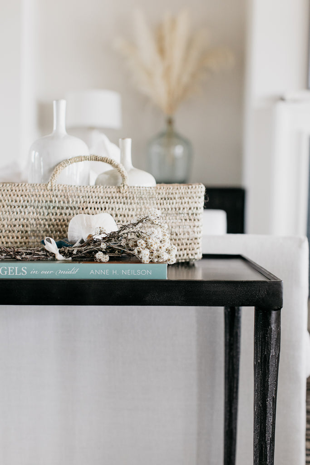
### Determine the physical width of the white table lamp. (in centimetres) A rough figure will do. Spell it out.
thirty-four centimetres

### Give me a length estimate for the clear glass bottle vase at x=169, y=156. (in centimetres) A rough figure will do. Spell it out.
forty-three centimetres

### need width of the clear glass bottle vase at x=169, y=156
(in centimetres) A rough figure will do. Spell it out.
twenty-nine centimetres

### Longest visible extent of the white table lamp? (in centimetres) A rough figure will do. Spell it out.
fifty-one centimetres

